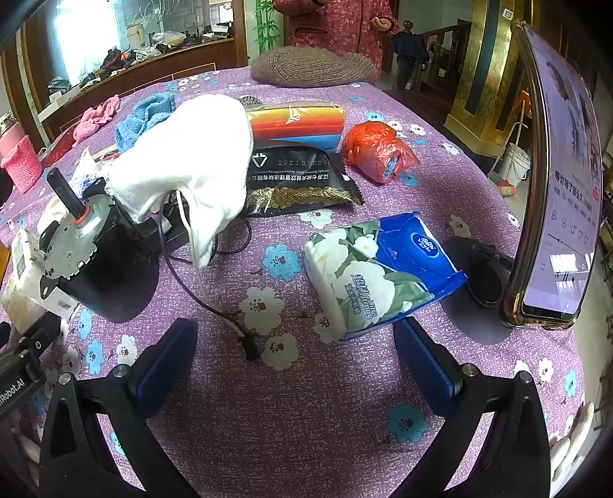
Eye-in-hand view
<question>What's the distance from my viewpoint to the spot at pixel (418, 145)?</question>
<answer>Approximately 8.1 inches.</answer>
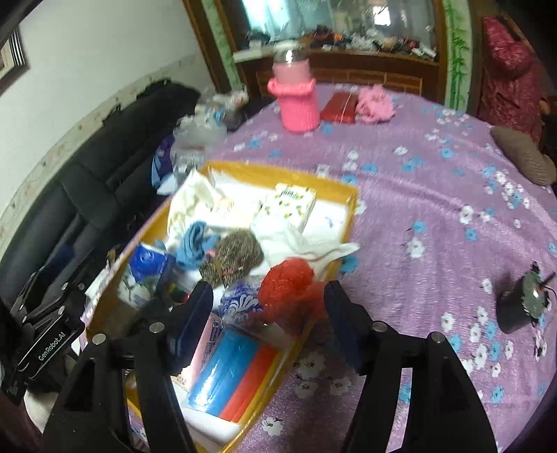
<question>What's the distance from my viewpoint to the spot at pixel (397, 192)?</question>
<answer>Approximately 9.6 inches.</answer>
